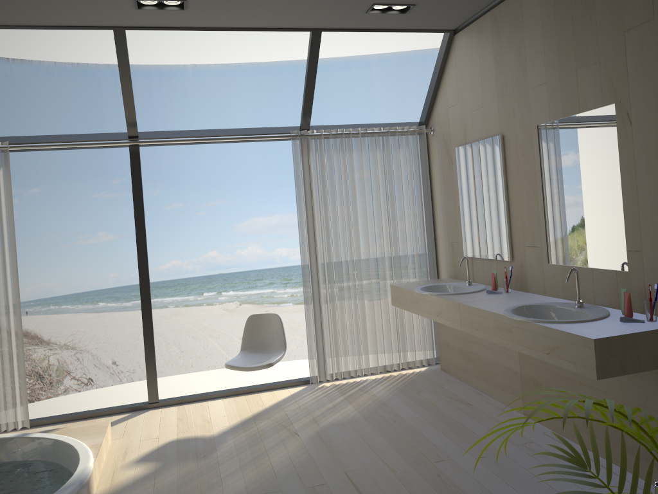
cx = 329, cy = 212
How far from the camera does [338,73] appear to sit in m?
15.0

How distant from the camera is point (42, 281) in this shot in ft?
43.1

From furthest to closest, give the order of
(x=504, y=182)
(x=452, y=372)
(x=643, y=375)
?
(x=452, y=372) > (x=504, y=182) > (x=643, y=375)

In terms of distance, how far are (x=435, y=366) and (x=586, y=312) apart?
7.33ft

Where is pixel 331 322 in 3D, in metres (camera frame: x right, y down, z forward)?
(0.02, 0.92, 4.75)

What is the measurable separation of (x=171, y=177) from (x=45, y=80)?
11.9 feet

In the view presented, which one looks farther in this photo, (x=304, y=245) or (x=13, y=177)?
(x=13, y=177)

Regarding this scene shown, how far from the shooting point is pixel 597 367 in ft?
7.96

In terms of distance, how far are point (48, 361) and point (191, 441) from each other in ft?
36.6

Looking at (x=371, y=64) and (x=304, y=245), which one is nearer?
(x=304, y=245)

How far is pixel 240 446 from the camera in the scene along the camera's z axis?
3543 mm

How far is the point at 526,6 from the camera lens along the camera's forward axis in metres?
3.56

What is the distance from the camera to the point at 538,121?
353cm

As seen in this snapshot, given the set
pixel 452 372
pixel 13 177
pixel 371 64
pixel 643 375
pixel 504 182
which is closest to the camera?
pixel 643 375

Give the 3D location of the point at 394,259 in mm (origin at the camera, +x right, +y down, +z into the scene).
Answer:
(567, 402, 4896)

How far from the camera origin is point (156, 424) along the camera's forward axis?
13.3 feet

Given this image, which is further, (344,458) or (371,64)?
(371,64)

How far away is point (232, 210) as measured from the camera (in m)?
14.7

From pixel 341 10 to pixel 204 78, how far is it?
11538 mm

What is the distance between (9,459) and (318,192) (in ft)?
9.18

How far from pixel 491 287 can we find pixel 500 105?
4.28 feet

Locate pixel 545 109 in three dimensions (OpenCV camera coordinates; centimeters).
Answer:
(131, -63, 346)

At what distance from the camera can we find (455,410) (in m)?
3.88
